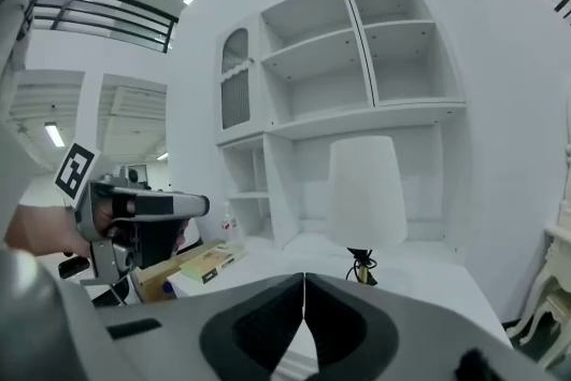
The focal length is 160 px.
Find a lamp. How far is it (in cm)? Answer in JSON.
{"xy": [363, 193], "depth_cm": 23.9}
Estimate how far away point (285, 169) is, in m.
0.751
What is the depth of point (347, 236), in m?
0.255
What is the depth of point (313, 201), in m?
0.843
